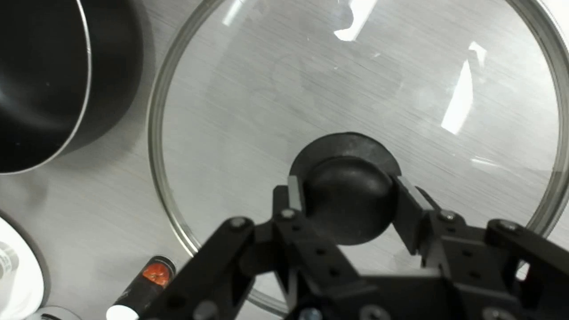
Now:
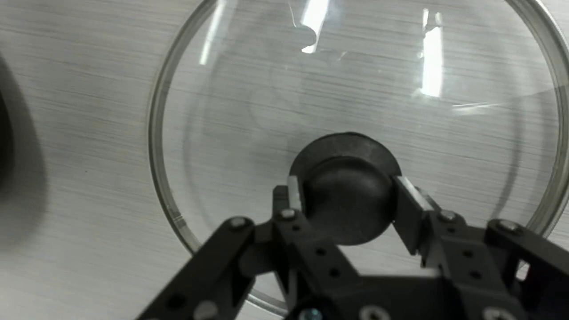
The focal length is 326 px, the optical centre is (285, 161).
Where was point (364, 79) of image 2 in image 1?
[392, 135]
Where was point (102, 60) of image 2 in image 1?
[228, 66]
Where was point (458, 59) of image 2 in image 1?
[446, 142]
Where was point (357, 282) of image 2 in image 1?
on the gripper
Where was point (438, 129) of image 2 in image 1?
[423, 177]
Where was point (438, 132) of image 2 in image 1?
[422, 179]
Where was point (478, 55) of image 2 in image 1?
[457, 144]
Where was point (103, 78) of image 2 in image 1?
[224, 77]
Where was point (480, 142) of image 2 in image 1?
[443, 191]
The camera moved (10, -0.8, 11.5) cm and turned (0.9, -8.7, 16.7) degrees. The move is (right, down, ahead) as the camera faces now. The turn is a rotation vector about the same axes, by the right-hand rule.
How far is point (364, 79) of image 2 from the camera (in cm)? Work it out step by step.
Match in image 1: (392, 135)
Lens distortion: small
Without the rotation = (392, 135) rotated by (-0.9, 8.7, -16.7) degrees = (437, 100)
Shift in x = 437 - 364 = 73 px
Pixels from centre = 437 - 285 = 152 px
Depth = (focal length * move right - pixels from centre * move ahead) / shift = (326 * 10 - 152 * 11.5) / 73 = (3260 - 1748) / 73 = 1512 / 73 = 20.7 cm
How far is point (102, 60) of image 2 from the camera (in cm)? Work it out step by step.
Match in image 1: (228, 66)
Lens distortion: small
Without the rotation = (228, 66) rotated by (-0.9, 8.7, -16.7) degrees = (254, 86)
Shift in x = 254 - 102 = 152 px
Pixels from centre = 254 - 285 = -31 px
Depth = (focal length * move right - pixels from centre * move ahead) / shift = (326 * 10 - (-31) * 11.5) / 152 = (3260 - (-356.5)) / 152 = 3616.5 / 152 = 23.8 cm
